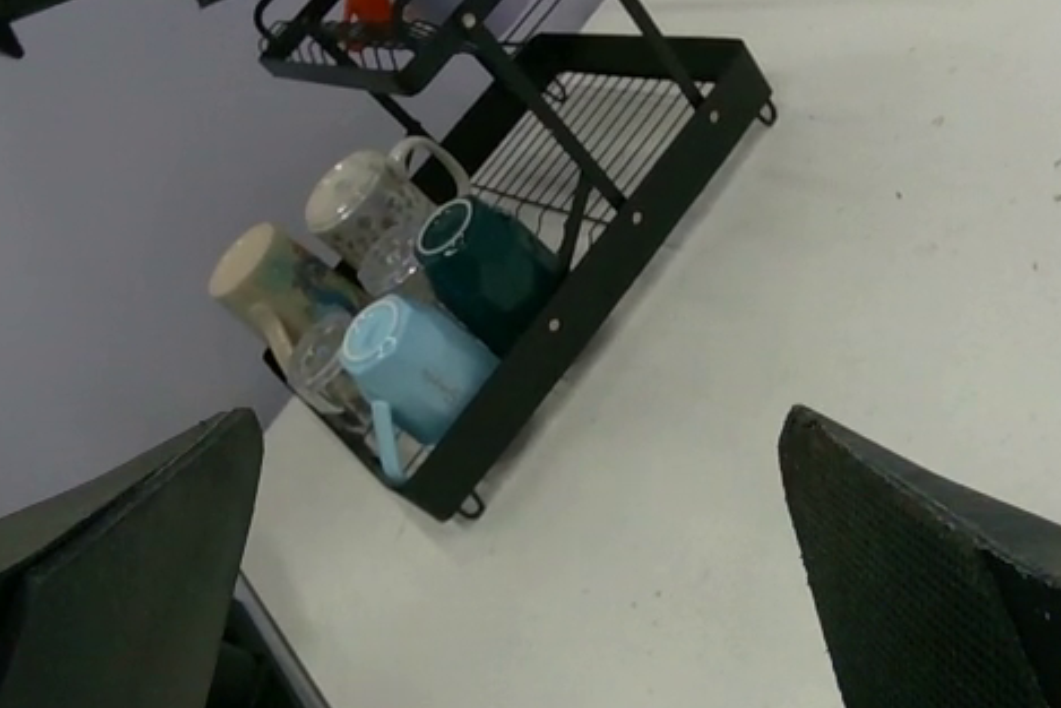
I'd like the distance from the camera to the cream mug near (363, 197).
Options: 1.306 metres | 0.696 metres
0.696 metres
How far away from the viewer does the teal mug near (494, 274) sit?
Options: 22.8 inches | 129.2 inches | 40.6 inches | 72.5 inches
22.8 inches
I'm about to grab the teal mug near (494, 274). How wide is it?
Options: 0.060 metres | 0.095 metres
0.095 metres
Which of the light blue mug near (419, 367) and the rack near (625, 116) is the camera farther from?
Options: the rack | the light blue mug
the rack
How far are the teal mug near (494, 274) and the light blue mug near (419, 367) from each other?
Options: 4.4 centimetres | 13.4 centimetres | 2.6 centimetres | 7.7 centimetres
7.7 centimetres
